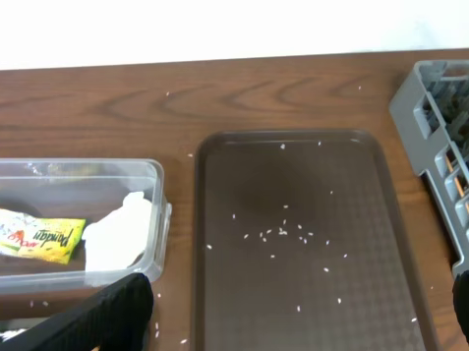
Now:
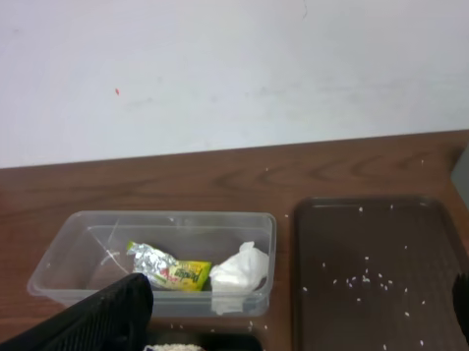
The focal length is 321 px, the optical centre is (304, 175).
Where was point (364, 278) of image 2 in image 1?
[281, 231]
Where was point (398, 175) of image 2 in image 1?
[331, 104]
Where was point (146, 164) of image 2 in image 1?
out of view
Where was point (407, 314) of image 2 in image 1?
[326, 269]
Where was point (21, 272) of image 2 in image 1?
out of view
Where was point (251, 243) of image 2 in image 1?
[139, 194]
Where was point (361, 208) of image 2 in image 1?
[283, 146]
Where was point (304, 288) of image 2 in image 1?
[208, 246]
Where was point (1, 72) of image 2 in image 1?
out of view
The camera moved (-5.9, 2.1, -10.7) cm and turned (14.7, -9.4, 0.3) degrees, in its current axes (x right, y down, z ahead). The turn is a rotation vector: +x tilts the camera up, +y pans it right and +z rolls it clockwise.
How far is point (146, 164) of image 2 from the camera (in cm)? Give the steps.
Match in image 1: out of view, so can't triangulate
Estimated depth: about 70.1 cm
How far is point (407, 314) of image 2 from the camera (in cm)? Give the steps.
Match in image 1: (326, 269)
Lens distortion: small
With the camera's turn undone = (326, 269) rotated by (-14.7, 9.4, -0.3) degrees = (387, 372)
Parallax in y = 372 - 314 = 58 px
Pixels from centre = 372 - 175 = 197 px
Depth = (focal length * move down - pixels from centre * move ahead) / parallax = (321 * 2.1 - 197 * (-10.7)) / 58 = (674.1 - (-2107.9)) / 58 = 2782 / 58 = 48.0 cm
